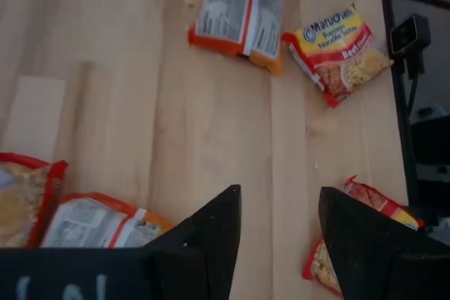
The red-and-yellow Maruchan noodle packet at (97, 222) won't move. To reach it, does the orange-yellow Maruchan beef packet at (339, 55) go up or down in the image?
down
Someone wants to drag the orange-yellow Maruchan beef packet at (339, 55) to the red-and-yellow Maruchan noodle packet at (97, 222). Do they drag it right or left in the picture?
left
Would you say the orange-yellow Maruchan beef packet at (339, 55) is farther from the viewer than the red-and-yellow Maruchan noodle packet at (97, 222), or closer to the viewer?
farther
